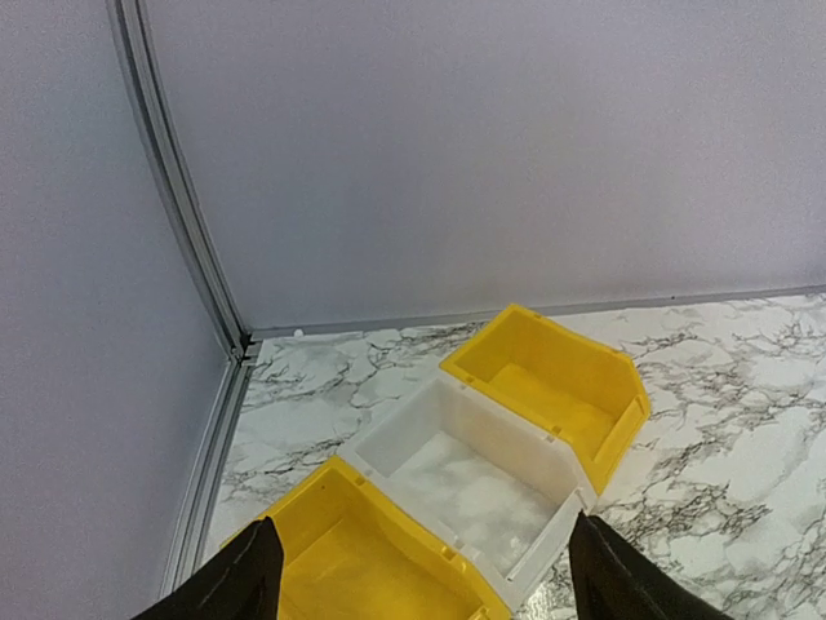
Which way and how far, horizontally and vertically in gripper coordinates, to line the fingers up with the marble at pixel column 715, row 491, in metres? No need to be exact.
0.28 m to the right, 0.20 m down
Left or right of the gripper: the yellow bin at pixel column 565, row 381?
right
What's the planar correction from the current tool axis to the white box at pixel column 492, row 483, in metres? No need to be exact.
0.06 m to the right, 0.21 m down
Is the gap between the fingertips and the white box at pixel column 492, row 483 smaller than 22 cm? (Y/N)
N
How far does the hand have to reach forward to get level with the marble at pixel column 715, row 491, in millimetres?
approximately 172 mm
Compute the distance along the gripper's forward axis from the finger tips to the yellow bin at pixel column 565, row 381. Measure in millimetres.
approximately 314 mm
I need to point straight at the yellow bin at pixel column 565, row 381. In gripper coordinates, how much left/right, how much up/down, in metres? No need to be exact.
0.15 m to the right, 0.16 m down
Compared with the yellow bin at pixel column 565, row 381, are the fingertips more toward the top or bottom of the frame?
bottom
